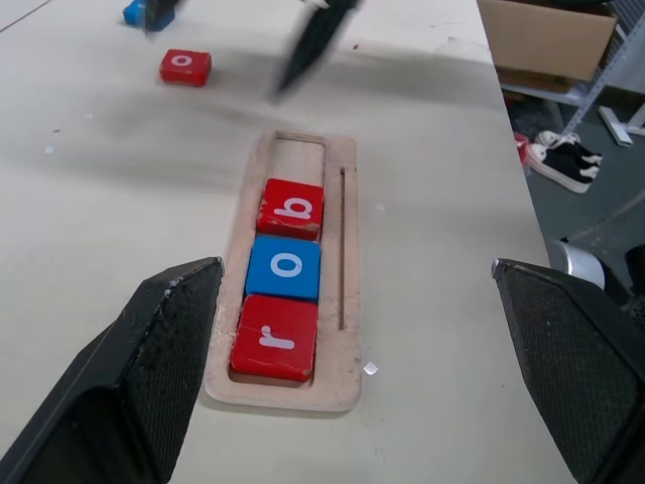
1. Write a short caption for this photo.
Letter blocks on a white table
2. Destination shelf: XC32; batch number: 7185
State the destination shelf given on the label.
The destination shelf is XC32.
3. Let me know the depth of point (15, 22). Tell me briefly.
Point (15, 22) is at a depth of 30.5 centimetres.
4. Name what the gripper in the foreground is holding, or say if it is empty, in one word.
Nothing
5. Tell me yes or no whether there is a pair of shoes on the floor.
Yes, on the right.
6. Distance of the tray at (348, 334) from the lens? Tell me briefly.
From the viewpoint of this photo, the tray at (348, 334) is 17.1 centimetres away.
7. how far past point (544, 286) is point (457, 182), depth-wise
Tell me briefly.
The front-to-back separation from point (544, 286) back to point (457, 182) is 17.1 centimetres.
